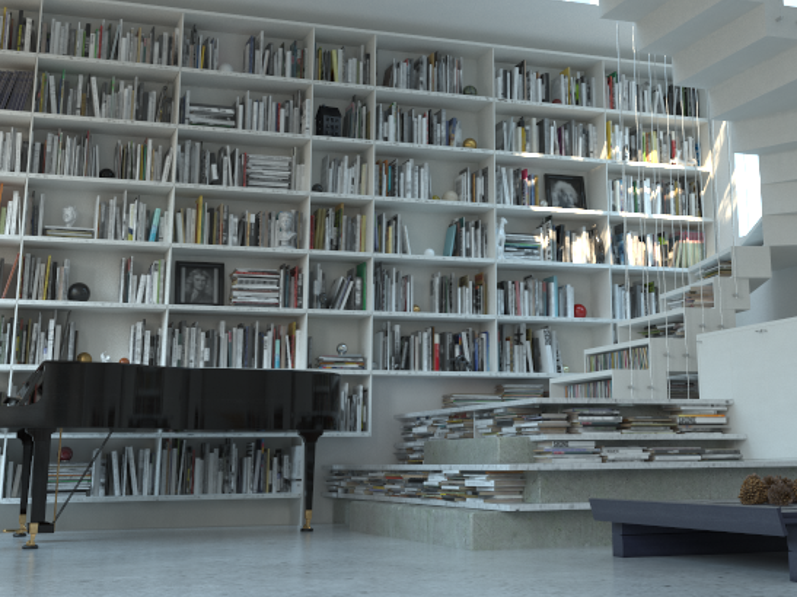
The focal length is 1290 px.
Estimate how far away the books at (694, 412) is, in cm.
668.7
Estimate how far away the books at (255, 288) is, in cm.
806.5
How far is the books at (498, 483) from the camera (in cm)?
568.8
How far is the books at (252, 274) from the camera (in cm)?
808.7
